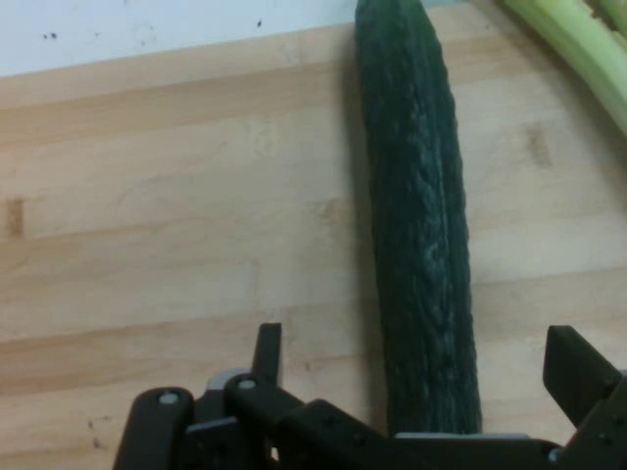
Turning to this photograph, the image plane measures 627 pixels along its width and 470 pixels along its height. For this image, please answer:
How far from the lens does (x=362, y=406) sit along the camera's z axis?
0.814 feet

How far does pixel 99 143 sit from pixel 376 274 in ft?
0.497

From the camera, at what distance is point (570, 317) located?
250mm

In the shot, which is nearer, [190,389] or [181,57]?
[190,389]

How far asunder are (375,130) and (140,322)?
0.134 meters

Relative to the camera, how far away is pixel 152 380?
0.848ft

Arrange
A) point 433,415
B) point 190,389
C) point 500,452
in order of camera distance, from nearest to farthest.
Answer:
1. point 500,452
2. point 433,415
3. point 190,389

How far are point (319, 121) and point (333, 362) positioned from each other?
0.373 feet

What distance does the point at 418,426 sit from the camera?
0.220 meters

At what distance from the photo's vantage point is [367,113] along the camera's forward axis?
0.840 feet

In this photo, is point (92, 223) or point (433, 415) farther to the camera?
point (92, 223)

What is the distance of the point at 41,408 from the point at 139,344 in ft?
0.162

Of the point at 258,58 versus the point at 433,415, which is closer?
the point at 433,415

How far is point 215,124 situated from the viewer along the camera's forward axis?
0.948 feet

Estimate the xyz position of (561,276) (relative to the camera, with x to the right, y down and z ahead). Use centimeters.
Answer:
(10.6, 1.8, 25.5)

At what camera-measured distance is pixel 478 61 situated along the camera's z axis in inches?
11.24

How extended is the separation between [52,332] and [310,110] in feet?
0.514

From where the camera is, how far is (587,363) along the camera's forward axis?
0.145 metres

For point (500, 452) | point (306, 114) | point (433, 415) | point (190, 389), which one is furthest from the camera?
point (306, 114)

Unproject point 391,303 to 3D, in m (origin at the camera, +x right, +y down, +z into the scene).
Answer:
(0.031, 0.027, 0.234)

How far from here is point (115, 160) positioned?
28.8cm

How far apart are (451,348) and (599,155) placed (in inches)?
4.63

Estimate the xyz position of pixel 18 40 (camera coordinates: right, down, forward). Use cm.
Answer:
(-16.5, -10.8, 33.4)
